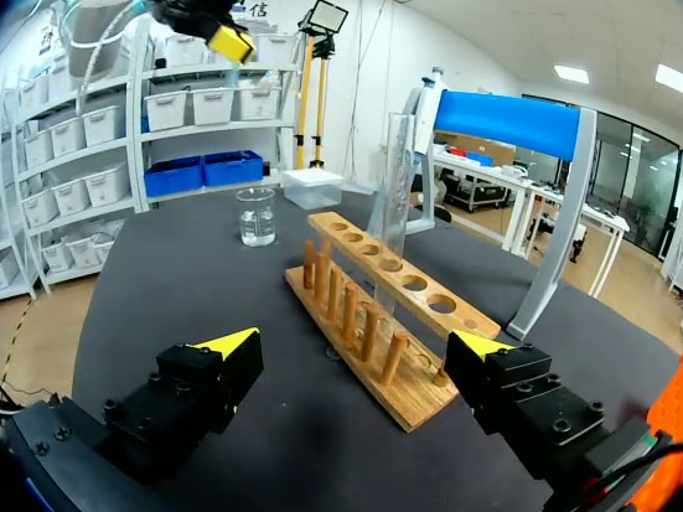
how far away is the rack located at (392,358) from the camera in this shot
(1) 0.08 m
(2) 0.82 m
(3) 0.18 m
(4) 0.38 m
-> (3) 0.18 m
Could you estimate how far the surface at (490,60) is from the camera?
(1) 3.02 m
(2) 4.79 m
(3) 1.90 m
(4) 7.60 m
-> (1) 3.02 m
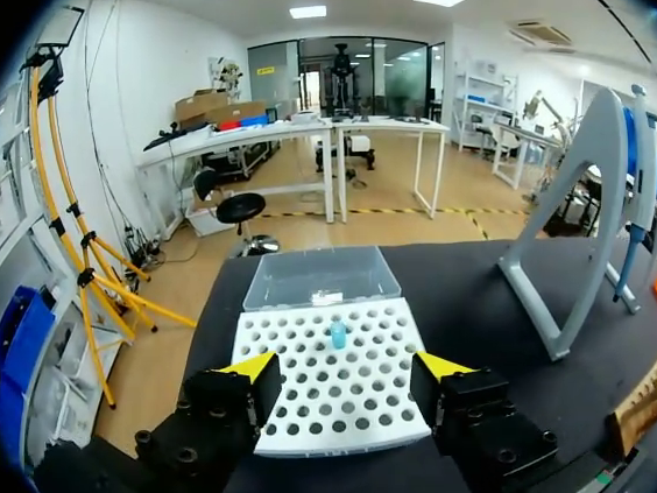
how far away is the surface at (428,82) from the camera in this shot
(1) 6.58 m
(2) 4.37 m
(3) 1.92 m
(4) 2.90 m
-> (2) 4.37 m
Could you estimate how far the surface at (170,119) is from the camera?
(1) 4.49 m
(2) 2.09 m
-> (2) 2.09 m
